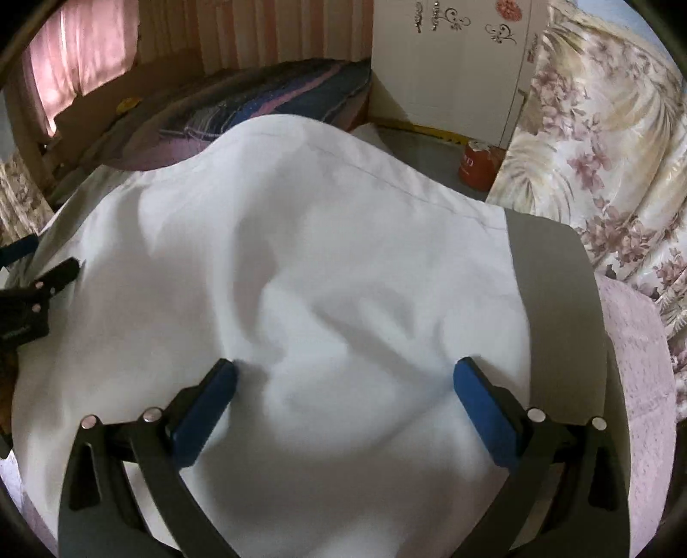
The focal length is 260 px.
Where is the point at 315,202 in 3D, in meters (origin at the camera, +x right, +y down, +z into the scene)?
(-0.016, -0.044, 0.140)

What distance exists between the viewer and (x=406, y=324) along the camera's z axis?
11.4cm

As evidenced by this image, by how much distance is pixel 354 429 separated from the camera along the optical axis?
0.092 metres

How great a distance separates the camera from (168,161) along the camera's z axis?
1.065m

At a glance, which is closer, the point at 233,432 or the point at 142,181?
the point at 233,432

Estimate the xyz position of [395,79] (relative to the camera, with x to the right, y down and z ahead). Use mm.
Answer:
(417, -1660, 1660)

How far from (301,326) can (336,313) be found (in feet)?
0.054

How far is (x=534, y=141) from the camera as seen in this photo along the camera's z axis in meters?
0.189

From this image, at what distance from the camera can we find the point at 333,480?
0.267 ft

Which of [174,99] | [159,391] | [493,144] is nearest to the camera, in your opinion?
[159,391]

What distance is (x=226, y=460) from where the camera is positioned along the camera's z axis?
8.3 cm

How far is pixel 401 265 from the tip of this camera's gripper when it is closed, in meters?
0.053

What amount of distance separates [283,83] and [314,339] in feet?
5.780

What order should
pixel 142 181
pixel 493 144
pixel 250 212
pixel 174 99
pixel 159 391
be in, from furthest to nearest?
pixel 493 144 > pixel 174 99 > pixel 142 181 > pixel 250 212 > pixel 159 391

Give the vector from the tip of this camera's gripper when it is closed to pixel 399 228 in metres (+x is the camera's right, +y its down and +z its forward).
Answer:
(0.029, -0.066, 0.010)

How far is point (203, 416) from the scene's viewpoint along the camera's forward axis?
73 millimetres

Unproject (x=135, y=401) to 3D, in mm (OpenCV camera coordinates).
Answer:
(-106, 60, 93)

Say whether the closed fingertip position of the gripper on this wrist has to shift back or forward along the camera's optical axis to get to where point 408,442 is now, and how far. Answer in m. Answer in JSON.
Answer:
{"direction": "back", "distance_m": 0.040}

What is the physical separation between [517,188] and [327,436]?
0.987 feet

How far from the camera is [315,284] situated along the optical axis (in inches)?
4.84

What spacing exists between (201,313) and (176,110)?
175.3cm

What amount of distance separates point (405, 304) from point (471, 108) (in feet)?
7.705

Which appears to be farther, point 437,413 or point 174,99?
point 174,99

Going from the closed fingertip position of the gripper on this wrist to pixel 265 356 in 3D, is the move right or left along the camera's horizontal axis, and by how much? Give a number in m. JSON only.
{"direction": "left", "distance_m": 0.035}

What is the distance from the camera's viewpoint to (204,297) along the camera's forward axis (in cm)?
12.4

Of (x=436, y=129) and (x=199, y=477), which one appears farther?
(x=436, y=129)

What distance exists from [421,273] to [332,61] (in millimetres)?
2735
